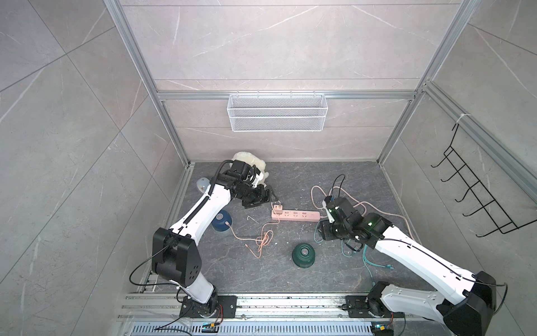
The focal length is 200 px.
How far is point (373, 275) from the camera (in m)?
0.821
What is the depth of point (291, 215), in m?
0.968
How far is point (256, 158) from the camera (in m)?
0.970
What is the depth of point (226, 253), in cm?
88.4
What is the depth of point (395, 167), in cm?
116.4
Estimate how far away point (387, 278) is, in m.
0.821
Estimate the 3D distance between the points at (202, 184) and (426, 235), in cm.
107.7
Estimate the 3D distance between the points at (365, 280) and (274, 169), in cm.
69.9
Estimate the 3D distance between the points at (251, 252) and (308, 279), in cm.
25.7
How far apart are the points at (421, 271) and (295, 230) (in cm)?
54.4
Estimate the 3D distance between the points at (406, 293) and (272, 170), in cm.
81.2
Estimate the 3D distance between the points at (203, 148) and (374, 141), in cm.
99.8
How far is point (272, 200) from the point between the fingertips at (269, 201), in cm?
7.7
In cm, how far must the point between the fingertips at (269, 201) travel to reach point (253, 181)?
13.5
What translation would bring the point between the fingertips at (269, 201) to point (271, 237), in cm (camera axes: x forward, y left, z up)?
5.5, -0.9, -16.4
